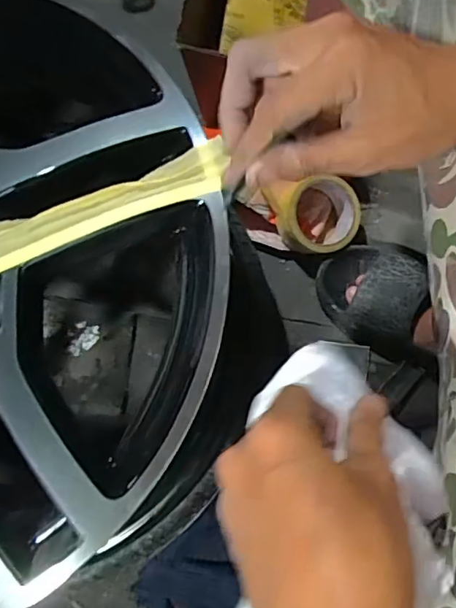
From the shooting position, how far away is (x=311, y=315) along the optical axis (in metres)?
0.700

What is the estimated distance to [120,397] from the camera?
69.3cm

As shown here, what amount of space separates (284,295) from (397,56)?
462 millimetres

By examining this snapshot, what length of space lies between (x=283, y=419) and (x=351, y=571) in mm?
70

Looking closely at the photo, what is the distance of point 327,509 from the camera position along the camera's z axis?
195 millimetres

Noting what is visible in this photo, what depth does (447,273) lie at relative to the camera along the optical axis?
0.362 meters

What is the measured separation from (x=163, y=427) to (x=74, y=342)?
392 millimetres

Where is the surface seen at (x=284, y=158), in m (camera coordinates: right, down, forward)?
(0.031, -0.079, 0.296)

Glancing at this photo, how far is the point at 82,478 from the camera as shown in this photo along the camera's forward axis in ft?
1.099

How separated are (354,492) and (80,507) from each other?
19.2 cm

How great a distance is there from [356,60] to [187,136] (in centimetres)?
15.6

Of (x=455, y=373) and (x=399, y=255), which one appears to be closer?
(x=455, y=373)

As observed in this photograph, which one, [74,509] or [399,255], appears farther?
[399,255]

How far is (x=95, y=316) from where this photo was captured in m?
0.725

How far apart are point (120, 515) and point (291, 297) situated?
0.433 m

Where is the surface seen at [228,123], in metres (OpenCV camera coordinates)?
(0.001, -0.105, 0.320)

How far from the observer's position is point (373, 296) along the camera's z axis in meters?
0.630

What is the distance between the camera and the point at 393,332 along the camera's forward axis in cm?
62.3

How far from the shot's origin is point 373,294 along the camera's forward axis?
0.631 metres

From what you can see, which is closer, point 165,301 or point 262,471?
point 262,471

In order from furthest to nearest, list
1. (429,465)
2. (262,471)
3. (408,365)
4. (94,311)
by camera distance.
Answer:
1. (94,311)
2. (408,365)
3. (429,465)
4. (262,471)

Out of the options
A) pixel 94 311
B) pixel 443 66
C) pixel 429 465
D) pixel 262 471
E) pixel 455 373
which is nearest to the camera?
pixel 262 471

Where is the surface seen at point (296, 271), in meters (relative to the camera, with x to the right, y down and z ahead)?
(0.092, -0.042, 0.721)
